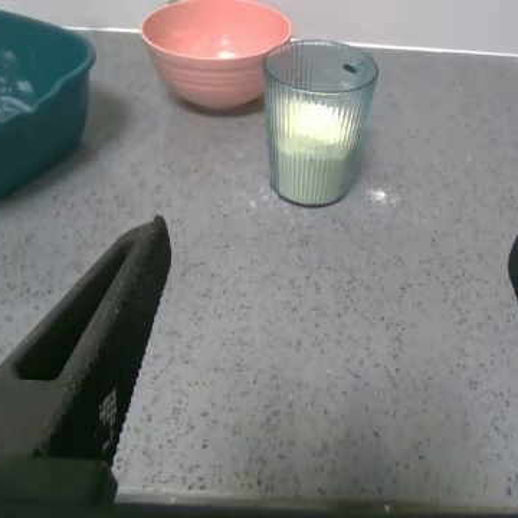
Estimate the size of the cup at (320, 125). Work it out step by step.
Real size ≈ 12.9 cm
Edge pixels: (320, 41), (320, 205)
Apparent size = 205 − 41 = 164 px
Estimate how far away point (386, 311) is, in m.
0.33
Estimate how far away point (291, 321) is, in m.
0.32
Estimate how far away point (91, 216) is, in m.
0.38
